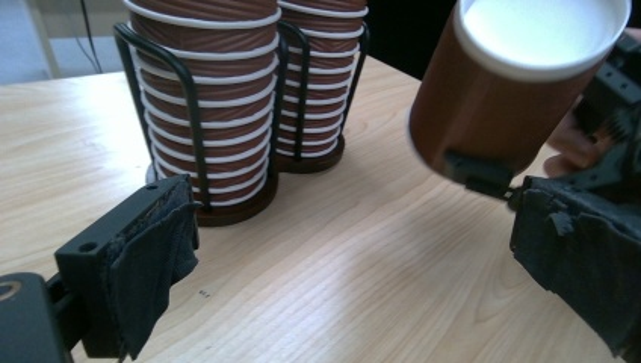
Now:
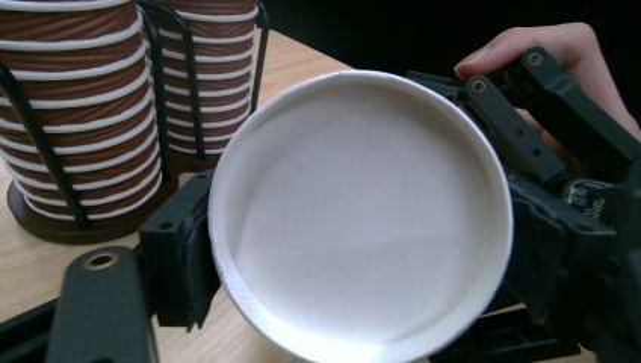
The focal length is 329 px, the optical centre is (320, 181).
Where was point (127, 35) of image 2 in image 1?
[271, 48]
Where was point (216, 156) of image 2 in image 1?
[309, 159]
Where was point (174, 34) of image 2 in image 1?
[296, 48]
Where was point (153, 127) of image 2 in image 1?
[269, 129]
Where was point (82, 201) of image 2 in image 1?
[209, 189]
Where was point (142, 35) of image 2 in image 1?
[276, 49]
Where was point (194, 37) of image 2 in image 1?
[311, 51]
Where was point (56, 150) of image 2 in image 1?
[204, 143]
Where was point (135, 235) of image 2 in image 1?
[244, 223]
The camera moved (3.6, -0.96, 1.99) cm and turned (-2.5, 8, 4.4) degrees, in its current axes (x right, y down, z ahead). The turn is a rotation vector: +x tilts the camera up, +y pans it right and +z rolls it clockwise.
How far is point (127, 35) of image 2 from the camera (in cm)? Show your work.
In image 1: (271, 48)
Lens distortion: small
Corrected for the turn = (271, 48) rotated by (2.5, -8, -4.4) degrees = (210, 32)
Parallax in x = 210 − 127 = 83 px
Pixels from centre = 210 − 320 = -110 px
Depth = (focal length × move right − pixels from centre × move ahead) / parallax = (329 × 3.6 − (-110) × 1.99) / 83 = (1184.4 − (-218.9)) / 83 = 1403.3 / 83 = 16.9 cm
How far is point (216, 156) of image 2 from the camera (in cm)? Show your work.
In image 1: (309, 159)
Lens distortion: small
Corrected for the turn = (309, 159) rotated by (2.5, -8, -4.4) degrees = (260, 147)
Parallax in x = 260 − 216 = 44 px
Pixels from centre = 260 − 320 = -60 px
Depth = (focal length × move right − pixels from centre × move ahead) / parallax = (329 × 3.6 − (-60) × 1.99) / 44 = (1184.4 − (-119.4)) / 44 = 1303.8 / 44 = 29.6 cm
